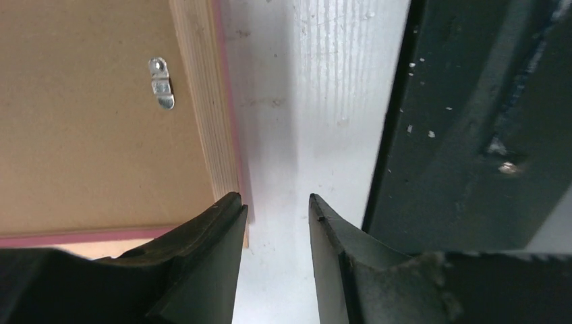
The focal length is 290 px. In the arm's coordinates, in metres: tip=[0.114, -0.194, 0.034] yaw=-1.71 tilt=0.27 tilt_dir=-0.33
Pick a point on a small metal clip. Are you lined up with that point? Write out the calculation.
Small metal clip: pixel (160, 82)
Spot straight below the gripper: (273, 165)
Error right in the image ≈ -0.050 m
Error up in the image ≈ 0.055 m
Image right, in the arm's axes = (cos(yaw), sin(yaw)) = (cos(-1.71), sin(-1.71)) = (-0.139, -0.990)
Image up, in the arm's axes = (-sin(yaw), cos(yaw)) = (0.990, -0.139)
Move = error right · image right + error up · image up = -0.050 · (-0.139, -0.990) + 0.055 · (0.990, -0.139) = (0.061, 0.042) m
New position = tip + move = (0.114, -0.194) + (0.061, 0.042) = (0.175, -0.152) m
Distance to move = √(0.061² + 0.042²) = 0.074 m
Lined up (within 0.02 m)? 0.074 ≥ 0.02, so no
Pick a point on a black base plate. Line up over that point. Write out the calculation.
Black base plate: pixel (472, 135)
Spot straight below the gripper: (273, 165)
Error right in the image ≈ 0.115 m
Error up in the image ≈ 0.018 m
Image right, in the arm's axes = (cos(yaw), sin(yaw)) = (cos(-1.71), sin(-1.71)) = (-0.139, -0.990)
Image up, in the arm's axes = (-sin(yaw), cos(yaw)) = (0.990, -0.139)
Move = error right · image right + error up · image up = 0.115 · (-0.139, -0.990) + 0.018 · (0.990, -0.139) = (0.002, -0.116) m
New position = tip + move = (0.114, -0.194) + (0.002, -0.116) = (0.116, -0.310) m
Distance to move = √(0.002² + (-0.116)²) = 0.116 m
Lined up before the move (within 0.02 m)? 0.116 ≥ 0.02, so no
